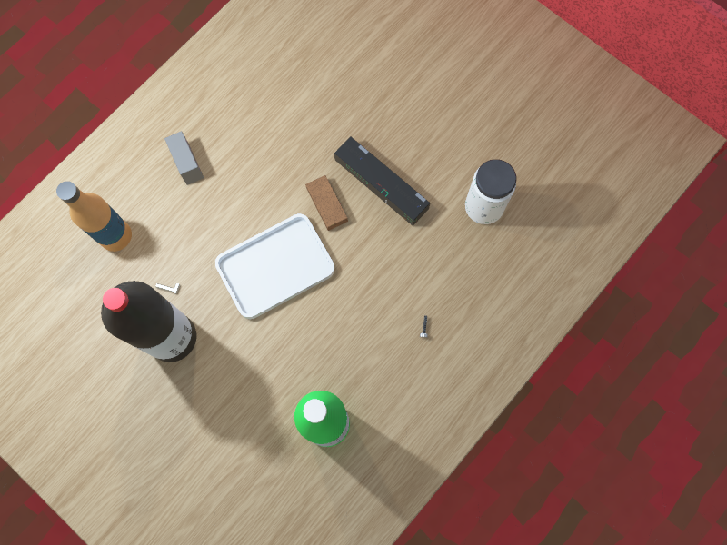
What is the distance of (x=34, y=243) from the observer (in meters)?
1.39

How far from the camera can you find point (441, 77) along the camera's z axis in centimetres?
146.5

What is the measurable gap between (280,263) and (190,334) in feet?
0.66

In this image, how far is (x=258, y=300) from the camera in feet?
4.46

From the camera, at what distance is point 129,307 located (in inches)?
42.01

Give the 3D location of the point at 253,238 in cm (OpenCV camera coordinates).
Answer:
(-19.4, -6.0, 137.1)

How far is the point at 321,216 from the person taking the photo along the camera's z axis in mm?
1387

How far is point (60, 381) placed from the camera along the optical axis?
1329mm

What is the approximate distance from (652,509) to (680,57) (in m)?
1.24

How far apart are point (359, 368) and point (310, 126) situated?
461 millimetres

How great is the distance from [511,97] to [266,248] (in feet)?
1.77

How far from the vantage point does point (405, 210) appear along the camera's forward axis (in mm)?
1364

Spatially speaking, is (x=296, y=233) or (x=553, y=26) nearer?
(x=296, y=233)

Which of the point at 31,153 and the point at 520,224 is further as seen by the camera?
the point at 31,153

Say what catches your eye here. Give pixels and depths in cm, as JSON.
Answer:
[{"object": "box", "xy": [382, 181], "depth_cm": 137.8}]

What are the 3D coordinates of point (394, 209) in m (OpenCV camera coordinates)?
(0.056, -0.114, 1.390)

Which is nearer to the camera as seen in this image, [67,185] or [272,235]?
[67,185]

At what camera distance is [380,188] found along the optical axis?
4.509 feet
